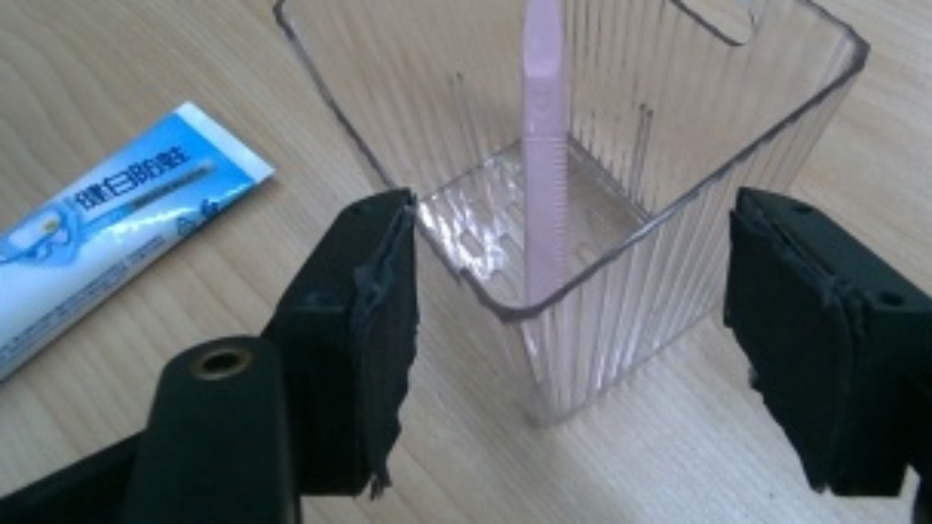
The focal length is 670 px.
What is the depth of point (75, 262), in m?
0.23
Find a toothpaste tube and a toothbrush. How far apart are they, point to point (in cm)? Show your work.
Toothpaste tube: at (1, 304), depth ≈ 22.2 cm
Toothbrush: at (544, 22), depth ≈ 18.0 cm
Difference in the image plane ≈ 19.9 cm
Depth difference = 22.2 - 18.0 = 4.2 cm
Straight-line distance = √(difference in the image plane² + depth difference²) = √(19.9² + 4.2²) = 20.3 cm
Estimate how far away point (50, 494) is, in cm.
6.2
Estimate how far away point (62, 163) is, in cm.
28.7
